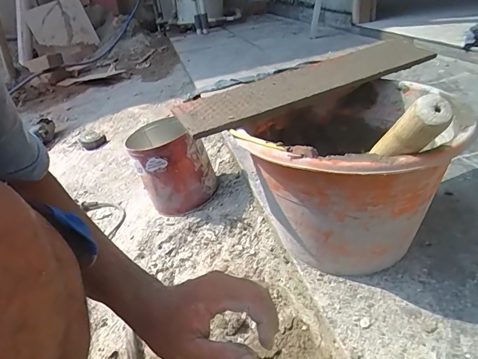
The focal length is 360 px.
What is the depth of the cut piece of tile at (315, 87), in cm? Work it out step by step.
Endpoints: (180, 123), (425, 49)
Real size ≈ 36.7 cm
Apparent size = √((425 - 180)² + (123 - 49)²) = 256 px
Distance = focal length · real size / apparent size = 360 · 36.7 / 256 = 51.6 cm
